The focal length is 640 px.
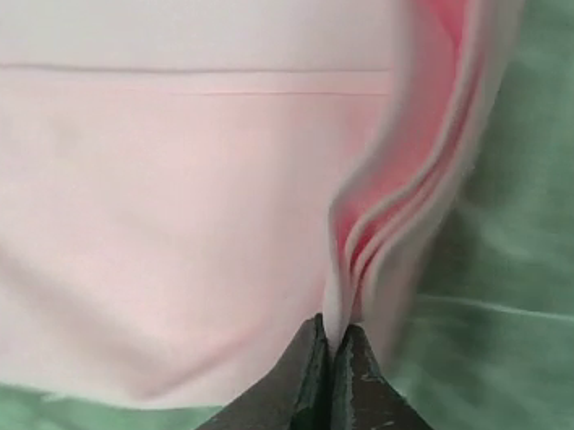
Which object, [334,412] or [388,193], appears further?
[388,193]

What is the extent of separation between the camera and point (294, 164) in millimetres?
219

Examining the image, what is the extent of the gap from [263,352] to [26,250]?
0.103 metres

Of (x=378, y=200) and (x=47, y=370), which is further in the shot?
(x=47, y=370)

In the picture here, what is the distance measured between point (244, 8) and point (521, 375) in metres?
0.157

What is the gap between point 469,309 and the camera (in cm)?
19.3

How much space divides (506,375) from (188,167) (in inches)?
5.10

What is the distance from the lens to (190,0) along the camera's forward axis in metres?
0.242

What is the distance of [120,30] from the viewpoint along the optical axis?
9.85 inches

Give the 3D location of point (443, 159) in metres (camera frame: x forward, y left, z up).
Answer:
(0.166, -0.042, 0.015)

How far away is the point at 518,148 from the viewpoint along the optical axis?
0.195 meters

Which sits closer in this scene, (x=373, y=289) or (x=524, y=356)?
(x=373, y=289)

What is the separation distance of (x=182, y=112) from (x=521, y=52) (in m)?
0.119

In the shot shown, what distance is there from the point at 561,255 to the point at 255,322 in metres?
0.102

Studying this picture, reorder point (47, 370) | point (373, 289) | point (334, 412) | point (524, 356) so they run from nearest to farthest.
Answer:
point (334, 412) < point (373, 289) < point (524, 356) < point (47, 370)

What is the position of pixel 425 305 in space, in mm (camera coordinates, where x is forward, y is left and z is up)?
(198, -44, -29)

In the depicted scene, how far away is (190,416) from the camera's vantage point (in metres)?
0.220

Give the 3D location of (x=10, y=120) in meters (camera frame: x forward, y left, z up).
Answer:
(0.262, 0.106, 0.036)

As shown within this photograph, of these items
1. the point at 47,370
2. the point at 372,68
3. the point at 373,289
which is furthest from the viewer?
the point at 47,370

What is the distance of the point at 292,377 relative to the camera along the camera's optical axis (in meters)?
0.107

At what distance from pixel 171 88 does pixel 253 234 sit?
0.063 metres

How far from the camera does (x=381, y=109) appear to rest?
0.208 meters

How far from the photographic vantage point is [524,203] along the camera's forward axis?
0.629ft
